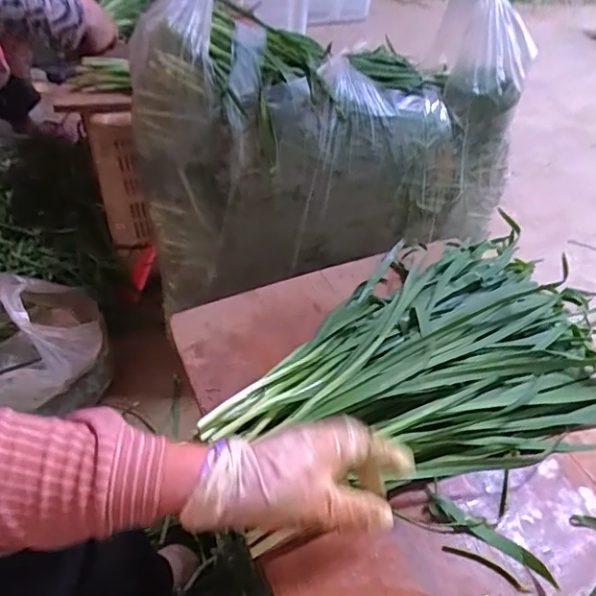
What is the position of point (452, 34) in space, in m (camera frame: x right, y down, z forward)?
(0.244, -0.415, 0.837)

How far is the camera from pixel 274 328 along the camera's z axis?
62.9 centimetres

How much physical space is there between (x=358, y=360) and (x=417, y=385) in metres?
0.062

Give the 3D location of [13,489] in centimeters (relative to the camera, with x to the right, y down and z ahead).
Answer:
(-15.4, 10.5, 29.9)

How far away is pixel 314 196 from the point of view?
81.0 centimetres

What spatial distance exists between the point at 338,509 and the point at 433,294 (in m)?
0.328

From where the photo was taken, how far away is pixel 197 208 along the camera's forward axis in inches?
33.59

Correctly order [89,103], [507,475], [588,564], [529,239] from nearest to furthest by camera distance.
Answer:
[588,564], [507,475], [89,103], [529,239]

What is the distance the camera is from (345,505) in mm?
346

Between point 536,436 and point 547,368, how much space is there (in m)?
0.073

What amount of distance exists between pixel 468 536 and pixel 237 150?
0.580 metres

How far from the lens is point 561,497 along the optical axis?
0.481 metres

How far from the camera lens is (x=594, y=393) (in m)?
0.551

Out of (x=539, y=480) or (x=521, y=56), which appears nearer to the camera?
(x=539, y=480)

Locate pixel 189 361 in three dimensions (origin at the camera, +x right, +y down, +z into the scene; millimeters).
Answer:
(-120, 71, 603)

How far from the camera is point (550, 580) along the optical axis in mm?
426

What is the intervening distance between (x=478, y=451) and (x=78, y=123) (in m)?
1.387

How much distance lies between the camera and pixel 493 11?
76.7 centimetres

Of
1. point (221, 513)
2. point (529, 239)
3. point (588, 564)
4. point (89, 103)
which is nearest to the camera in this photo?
point (221, 513)

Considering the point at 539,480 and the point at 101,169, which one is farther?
the point at 101,169

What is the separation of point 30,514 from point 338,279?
1.509 feet

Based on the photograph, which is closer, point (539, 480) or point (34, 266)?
point (539, 480)

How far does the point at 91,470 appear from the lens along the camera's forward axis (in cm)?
30.9
